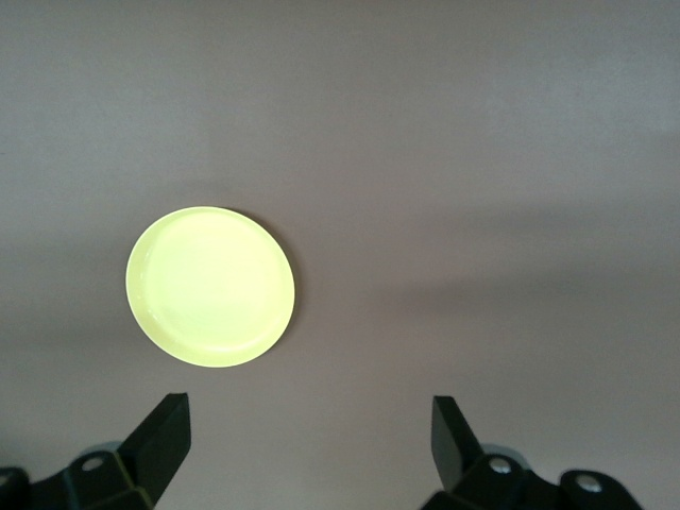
Compared with the surface at (387, 206), is the surface at (305, 494) closer to the camera?
nope
What distance is the surface at (296, 269) from the camera at? A rough figure will do. Say it as you would aloud.
forty-six centimetres
Of the surface at (347, 406) and the surface at (418, 147), which is a longer way from the camera?
the surface at (347, 406)
Tell me the distance between the camera and the surface at (378, 408). A rough figure will do. Say it as you would aloud.
fifty centimetres
